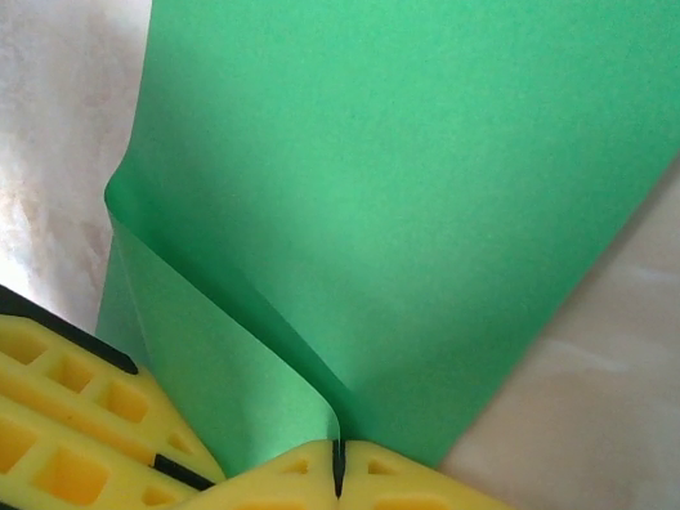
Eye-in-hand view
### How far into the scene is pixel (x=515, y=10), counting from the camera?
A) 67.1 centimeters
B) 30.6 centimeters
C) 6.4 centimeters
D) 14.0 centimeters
C)

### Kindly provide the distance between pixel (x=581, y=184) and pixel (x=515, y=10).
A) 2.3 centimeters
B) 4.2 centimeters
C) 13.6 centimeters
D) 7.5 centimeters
A)

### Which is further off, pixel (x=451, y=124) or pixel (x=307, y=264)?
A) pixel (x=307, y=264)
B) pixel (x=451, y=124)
A)

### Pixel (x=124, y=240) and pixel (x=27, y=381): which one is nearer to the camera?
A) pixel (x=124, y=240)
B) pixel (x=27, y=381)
B)

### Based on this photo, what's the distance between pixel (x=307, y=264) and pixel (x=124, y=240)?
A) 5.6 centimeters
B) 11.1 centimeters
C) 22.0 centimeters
A)

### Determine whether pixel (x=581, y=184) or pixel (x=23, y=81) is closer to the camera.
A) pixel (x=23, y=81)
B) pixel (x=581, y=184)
B)

